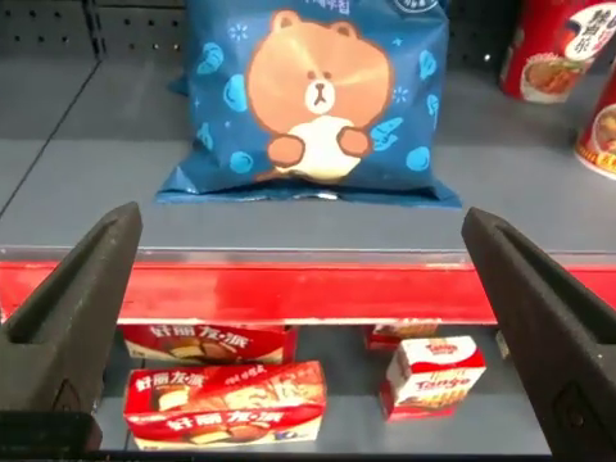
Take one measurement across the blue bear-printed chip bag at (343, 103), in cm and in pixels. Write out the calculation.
Real span ≈ 16.1 cm
Edge pixels: (190, 103), (439, 103)
Span in the image = 439 - 190 = 249 px
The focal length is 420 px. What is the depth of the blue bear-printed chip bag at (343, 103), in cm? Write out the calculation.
Distance = focal length × real span / span in the image = 420 × 16.1 / 249 = 27.2 cm
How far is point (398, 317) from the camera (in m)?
0.275
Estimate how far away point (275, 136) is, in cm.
25.8
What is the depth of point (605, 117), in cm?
32.2
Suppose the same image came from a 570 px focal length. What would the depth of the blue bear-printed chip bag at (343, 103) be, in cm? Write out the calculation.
Distance = focal length × real span / span in the image = 570 × 16.1 / 249 = 36.9 cm
